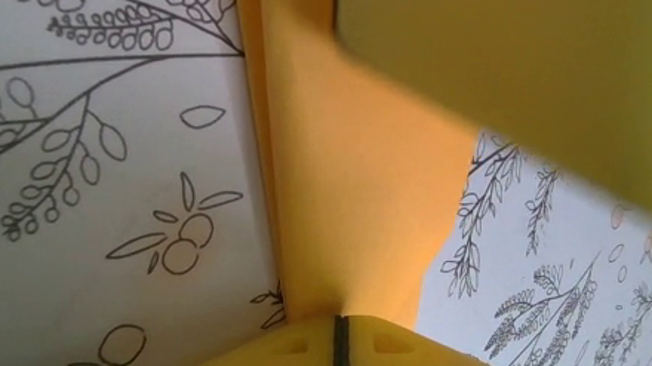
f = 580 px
Please check if the fingers are aligned to the sheet @ (x=338, y=147) within 0.5 inches. Write 1 for yes and 0 for no.
0

What distance along the pointing axis separates the jaws from the sheet @ (x=338, y=147)?
Around 0.3 inches to go.

